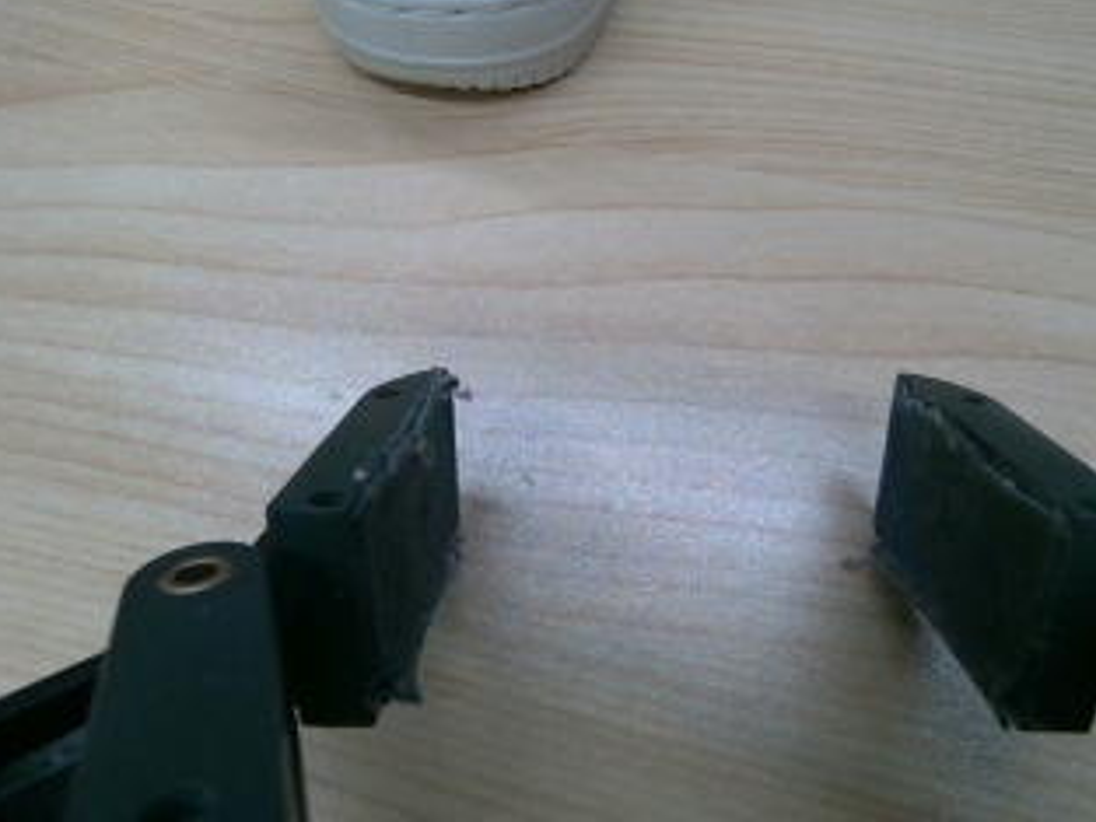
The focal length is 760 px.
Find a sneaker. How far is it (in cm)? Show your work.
Location: (467, 36)
Edges: (334, 36), (593, 36)
Apparent size = 593 − 334 = 259 px
Physical size ≈ 4.9 cm
Depth = focal length × physical size / apparent size = 760 × 4.9 / 259 = 14.4 cm
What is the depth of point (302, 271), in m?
0.129
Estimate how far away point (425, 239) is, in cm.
13.2
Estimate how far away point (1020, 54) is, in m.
0.159
